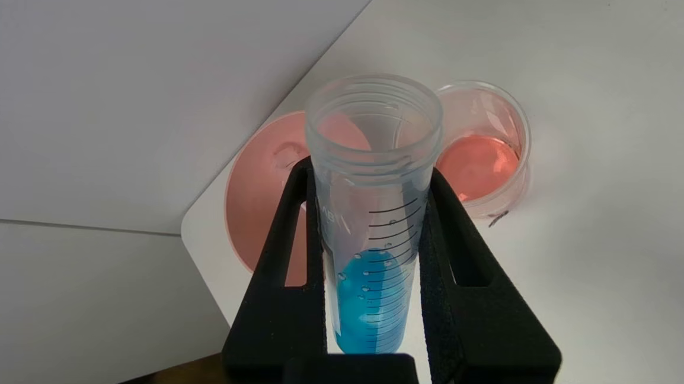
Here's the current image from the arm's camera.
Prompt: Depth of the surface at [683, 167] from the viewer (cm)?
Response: about 27.6 cm

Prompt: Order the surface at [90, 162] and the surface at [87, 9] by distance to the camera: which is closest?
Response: the surface at [87, 9]

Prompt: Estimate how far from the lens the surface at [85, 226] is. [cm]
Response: about 38.2 cm

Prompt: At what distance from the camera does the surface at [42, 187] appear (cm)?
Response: about 32.0 cm

